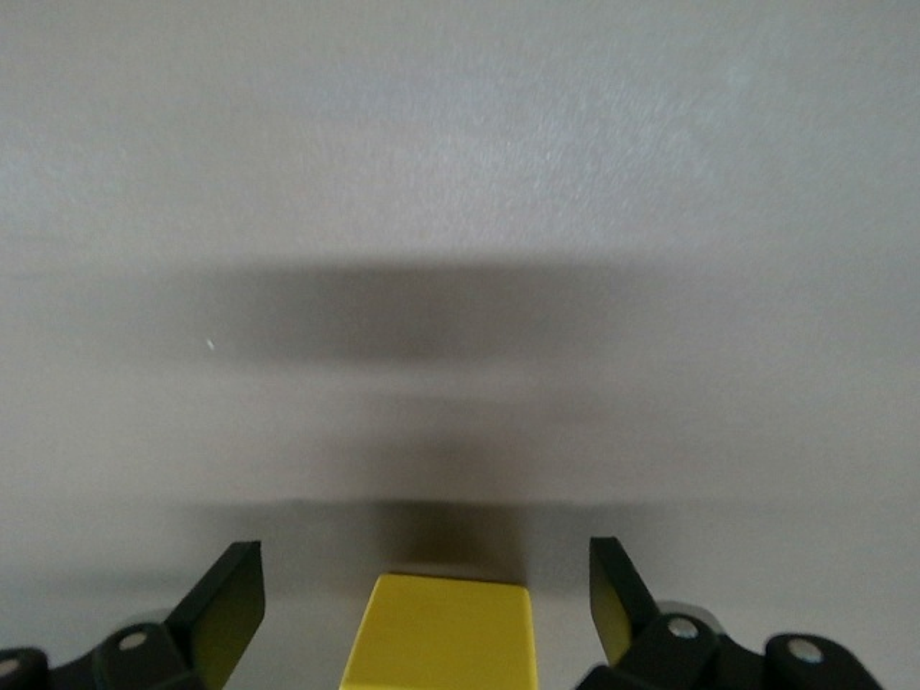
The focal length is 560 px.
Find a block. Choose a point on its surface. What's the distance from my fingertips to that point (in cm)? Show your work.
Where the fingertips would meet: pixel (427, 549), depth ≈ 16.4 cm
Block: pixel (440, 633), depth ≈ 15.9 cm
Forward = object depth − fingertip depth = 15.9 − 16.4 = -0.5 cm
Right of the fingertips ≈ 0.4 cm
Down from the fingertips ≈ 2.2 cm
Distance = √(forward² + right² + down²) = √((-0.5)² + 0.4² + 2.2²) = 2.3 cm
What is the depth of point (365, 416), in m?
0.172
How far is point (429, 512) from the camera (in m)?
0.178
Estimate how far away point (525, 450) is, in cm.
17.2
